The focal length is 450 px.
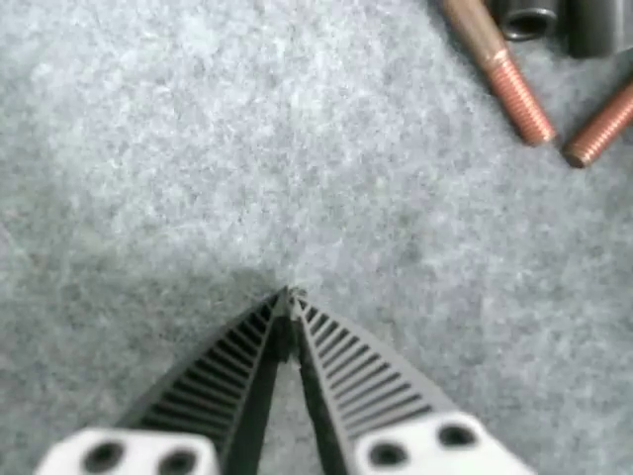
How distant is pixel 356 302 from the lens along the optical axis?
0.134 m

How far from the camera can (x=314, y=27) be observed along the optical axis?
0.455 feet

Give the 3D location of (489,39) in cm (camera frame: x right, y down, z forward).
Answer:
(4.9, -5.7, 12.9)

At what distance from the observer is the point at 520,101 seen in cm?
13.1

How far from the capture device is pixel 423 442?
7.2 cm

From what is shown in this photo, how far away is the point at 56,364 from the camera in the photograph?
0.433 feet

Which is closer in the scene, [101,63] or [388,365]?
[388,365]

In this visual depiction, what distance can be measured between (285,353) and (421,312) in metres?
0.043

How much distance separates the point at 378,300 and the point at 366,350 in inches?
1.41

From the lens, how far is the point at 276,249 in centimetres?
13.5

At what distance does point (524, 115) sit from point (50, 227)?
0.476 feet

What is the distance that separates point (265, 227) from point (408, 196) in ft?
0.147

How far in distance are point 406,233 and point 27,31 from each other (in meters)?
0.133

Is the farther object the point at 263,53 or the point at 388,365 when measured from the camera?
the point at 263,53

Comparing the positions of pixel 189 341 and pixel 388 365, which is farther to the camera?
pixel 189 341

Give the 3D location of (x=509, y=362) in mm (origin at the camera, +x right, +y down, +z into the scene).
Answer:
(57, 37, 133)

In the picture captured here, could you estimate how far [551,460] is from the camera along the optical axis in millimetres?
131

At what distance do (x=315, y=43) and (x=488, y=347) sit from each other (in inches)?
4.19

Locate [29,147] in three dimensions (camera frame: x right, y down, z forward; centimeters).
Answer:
(-8.8, -2.7, 13.6)

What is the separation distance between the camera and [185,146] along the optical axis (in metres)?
0.136

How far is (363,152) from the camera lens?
0.448 feet
